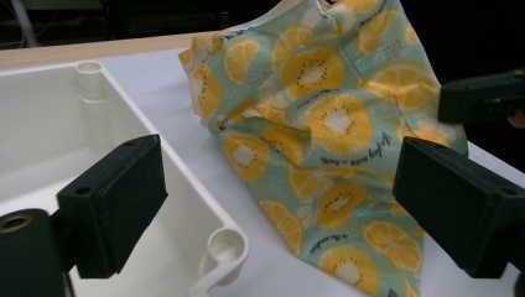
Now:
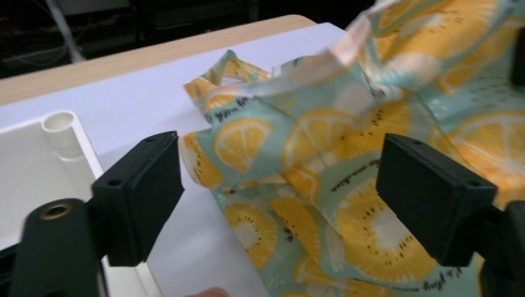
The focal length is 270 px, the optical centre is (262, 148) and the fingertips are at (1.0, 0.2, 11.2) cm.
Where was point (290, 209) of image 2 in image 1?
[274, 134]
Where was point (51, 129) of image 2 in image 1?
[83, 71]
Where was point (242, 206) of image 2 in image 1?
[238, 137]
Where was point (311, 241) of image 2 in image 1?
[293, 151]
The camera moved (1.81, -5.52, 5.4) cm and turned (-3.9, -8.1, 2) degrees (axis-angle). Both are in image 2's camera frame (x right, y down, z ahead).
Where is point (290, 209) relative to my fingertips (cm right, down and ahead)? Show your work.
Match in image 1: (274, 134)
Lens distortion: small
Without the rotation = (274, 134) rotated by (3.9, 8.1, -2) degrees = (312, 114)
Parallax in y = 114 − 209 = -95 px
Pixels from centre = 114 − 148 = -34 px
Depth = (focal length × move down − pixels from centre × move ahead) / parallax = (270 × (-5.52) − (-34) × 5.4) / (-95) = (-1490.4 − (-183.6)) / (-95) = -1306.8 / (-95) = 13.8 cm
Right of the camera = (x − centre x) × depth / focal length = (290 − 262) × 13.8 / 270 = 1.4 cm
Down from the camera = (y − centre y) × depth / focal length = (209 − 148) × 13.8 / 270 = 3.1 cm
Offset = (right, down, depth) − fingertips = (1.4, 3.1, 13.8) − (1.0, 0.2, 11.2) = (0.4, 2.9, 2.6) cm
Is that point where the fingertips would close? no
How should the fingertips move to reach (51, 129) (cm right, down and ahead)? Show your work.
Match in image 1: (83, 71)
Lens distortion: small
Without the rotation = (83, 71) rotated by (3.9, 8.1, -2) degrees = (128, 63)
Parallax in x = 128 − 51 = 77 px
Pixels from centre = 128 − 262 = -134 px
Depth = (focal length × move right − pixels from centre × move ahead) / parallax = (270 × 1.81 − (-134) × 5.4) / 77 = (488.7 − (-723.6)) / 77 = 1212.3 / 77 = 15.7 cm
Right of the camera = (x − centre x) × depth / focal length = (51 − 262) × 15.7 / 270 = -12.3 cm
Down from the camera = (y − centre y) × depth / focal length = (129 − 148) × 15.7 / 270 = -1.1 cm
Offset = (right, down, depth) − fingertips = (-12.3, -1.1, 15.7) − (1.0, 0.2, 11.2) = (-13.3, -1.3, 4.5) cm
Is that point where the fingertips would close? no
